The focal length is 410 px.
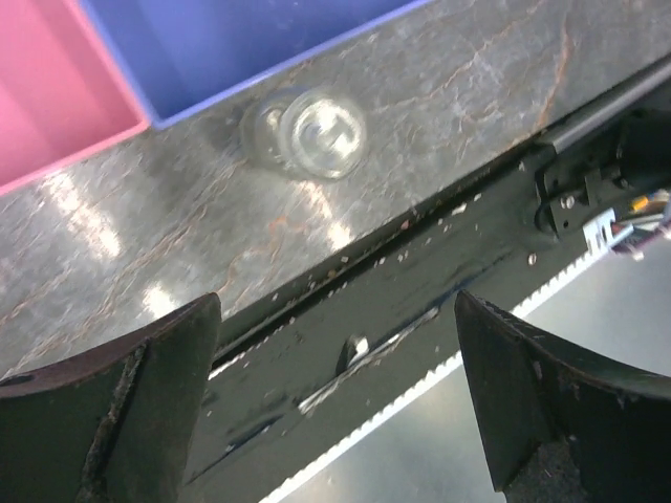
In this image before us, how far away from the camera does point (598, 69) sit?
0.325 metres

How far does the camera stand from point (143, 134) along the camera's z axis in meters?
0.221

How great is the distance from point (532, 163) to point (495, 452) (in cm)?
26.9

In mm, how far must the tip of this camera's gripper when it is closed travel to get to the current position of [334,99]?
84

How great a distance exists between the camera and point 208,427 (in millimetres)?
281

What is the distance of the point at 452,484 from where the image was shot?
0.395 metres

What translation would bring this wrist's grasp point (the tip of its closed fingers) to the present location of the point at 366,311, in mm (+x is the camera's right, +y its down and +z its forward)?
(20, 25, 154)

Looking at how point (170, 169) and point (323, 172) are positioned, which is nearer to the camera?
point (323, 172)

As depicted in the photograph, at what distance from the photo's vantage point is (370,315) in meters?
0.305

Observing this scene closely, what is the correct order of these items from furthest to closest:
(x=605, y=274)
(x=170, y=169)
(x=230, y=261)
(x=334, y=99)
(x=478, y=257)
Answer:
(x=605, y=274), (x=478, y=257), (x=230, y=261), (x=170, y=169), (x=334, y=99)

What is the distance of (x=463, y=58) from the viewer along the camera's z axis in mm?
279

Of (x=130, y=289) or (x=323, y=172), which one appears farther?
(x=130, y=289)

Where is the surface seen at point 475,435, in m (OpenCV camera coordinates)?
(0.129, 0.176, 0.393)

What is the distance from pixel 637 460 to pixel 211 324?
0.395 ft

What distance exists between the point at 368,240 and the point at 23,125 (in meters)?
0.205

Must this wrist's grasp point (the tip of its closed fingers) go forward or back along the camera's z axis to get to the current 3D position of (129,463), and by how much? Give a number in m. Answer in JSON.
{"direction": "back", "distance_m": 0.062}

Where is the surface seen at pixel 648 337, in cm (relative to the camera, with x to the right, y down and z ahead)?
(34.2, 9.5, 45.3)

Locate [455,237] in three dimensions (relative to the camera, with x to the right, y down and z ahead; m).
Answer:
(0.087, -0.012, 0.315)

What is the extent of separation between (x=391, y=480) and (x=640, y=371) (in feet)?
1.102

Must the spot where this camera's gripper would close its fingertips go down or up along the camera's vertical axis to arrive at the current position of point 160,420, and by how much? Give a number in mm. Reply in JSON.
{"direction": "down", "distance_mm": 24}

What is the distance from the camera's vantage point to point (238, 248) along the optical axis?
0.258 m

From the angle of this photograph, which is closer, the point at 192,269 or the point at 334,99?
the point at 334,99

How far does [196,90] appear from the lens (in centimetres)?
22.1

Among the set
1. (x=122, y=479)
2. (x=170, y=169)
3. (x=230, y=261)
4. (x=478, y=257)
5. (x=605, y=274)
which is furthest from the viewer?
(x=605, y=274)

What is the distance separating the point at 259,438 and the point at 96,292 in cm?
15.1

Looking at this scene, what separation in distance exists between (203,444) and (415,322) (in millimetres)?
176

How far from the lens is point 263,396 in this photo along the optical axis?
0.951ft
